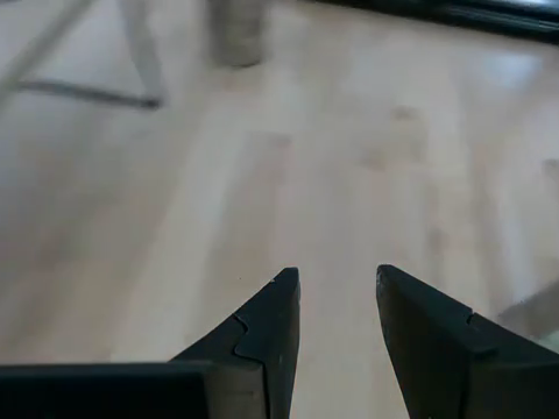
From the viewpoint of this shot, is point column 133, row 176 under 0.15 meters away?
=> no
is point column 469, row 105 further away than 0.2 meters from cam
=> yes
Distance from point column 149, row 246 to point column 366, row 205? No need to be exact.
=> Looks like 0.20 meters.
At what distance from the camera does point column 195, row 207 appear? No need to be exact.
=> Maybe 0.34 meters.
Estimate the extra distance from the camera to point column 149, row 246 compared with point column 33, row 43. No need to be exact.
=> by 0.09 meters
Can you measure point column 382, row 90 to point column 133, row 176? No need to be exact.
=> Approximately 0.30 meters.
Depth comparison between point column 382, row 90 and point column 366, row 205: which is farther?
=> That's point column 382, row 90.
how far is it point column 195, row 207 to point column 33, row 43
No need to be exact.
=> Just about 0.16 meters.
